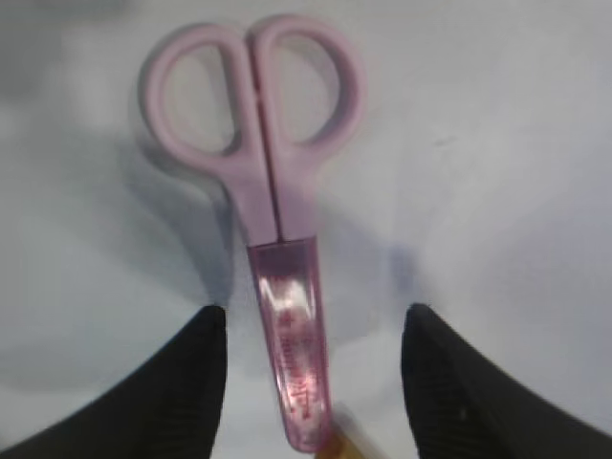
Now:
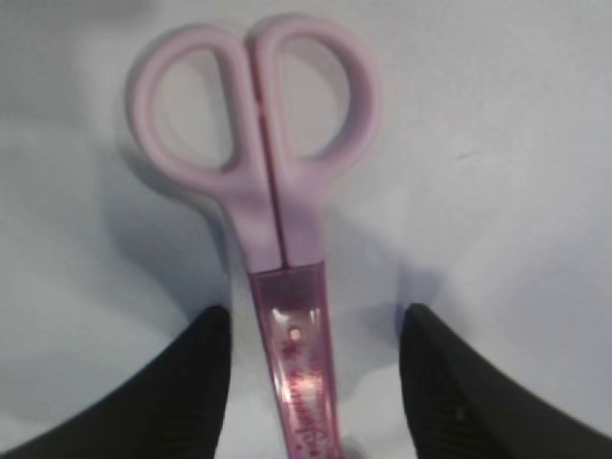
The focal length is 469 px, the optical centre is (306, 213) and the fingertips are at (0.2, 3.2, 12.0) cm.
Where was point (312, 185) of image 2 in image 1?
[304, 166]
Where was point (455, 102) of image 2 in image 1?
[435, 94]
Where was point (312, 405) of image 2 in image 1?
[305, 371]
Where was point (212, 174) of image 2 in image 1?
[216, 157]
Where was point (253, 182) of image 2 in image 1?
[252, 164]
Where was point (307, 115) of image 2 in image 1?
[300, 104]
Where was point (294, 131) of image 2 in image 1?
[288, 118]
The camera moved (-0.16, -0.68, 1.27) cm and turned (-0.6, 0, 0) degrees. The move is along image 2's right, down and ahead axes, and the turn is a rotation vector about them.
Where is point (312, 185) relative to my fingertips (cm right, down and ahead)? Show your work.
In image 1: (304, 166)
Lens distortion: small
With the camera's turn undone = (304, 166) rotated by (0.6, 0, 0) degrees = (304, 161)
Parallax in y = 161 - 185 = -24 px
Pixels from centre = 161 - 213 = -52 px
Depth = (focal length · move down - pixels from centre · move ahead) / parallax = (469 · (-0.68) - (-52) · 1.27) / (-24) = (-318.92 - (-66.04)) / (-24) = -252.88 / (-24) = 10.5 cm
Right of the camera = (x - centre x) · depth / focal length = (312 - 306) · 10.5 / 469 = 0.1 cm
Down from the camera = (y - centre y) · depth / focal length = (185 - 213) · 10.5 / 469 = -0.6 cm
Offset = (right, down, depth) - fingertips = (0.1, -0.6, 10.5) - (0.2, 3.2, 12.0) = (-0.1, -3.8, -1.5) cm
Between the fingers? no
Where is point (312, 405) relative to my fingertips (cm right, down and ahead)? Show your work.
In image 1: (305, 371)
Lens distortion: small
With the camera's turn undone = (305, 371) rotated by (0.6, 0, 0) degrees = (305, 366)
Parallax in y = 366 - 405 = -39 px
Pixels from centre = 366 - 213 = 153 px
Depth = (focal length · move down - pixels from centre · move ahead) / parallax = (469 · (-0.68) - 153 · 1.27) / (-39) = (-318.92 - 194.31) / (-39) = -513.23 / (-39) = 13.2 cm
Right of the camera = (x - centre x) · depth / focal length = (312 - 306) · 13.2 / 469 = 0.2 cm
Down from the camera = (y - centre y) · depth / focal length = (405 - 213) · 13.2 / 469 = 5.4 cm
Offset = (right, down, depth) - fingertips = (0.2, 5.4, 13.2) - (0.2, 3.2, 12.0) = (0.0, 2.2, 1.2) cm
Between the fingers? no
